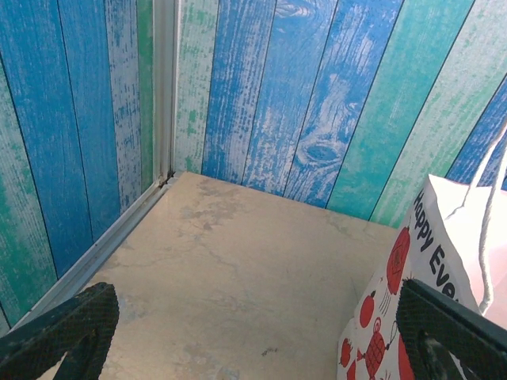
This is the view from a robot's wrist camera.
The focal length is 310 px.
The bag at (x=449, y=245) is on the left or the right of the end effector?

I'd say right.

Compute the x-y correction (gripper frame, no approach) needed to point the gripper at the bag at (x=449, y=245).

Shift 11.9 cm right and 4.4 cm down.

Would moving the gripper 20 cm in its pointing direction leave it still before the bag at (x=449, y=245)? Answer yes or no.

no

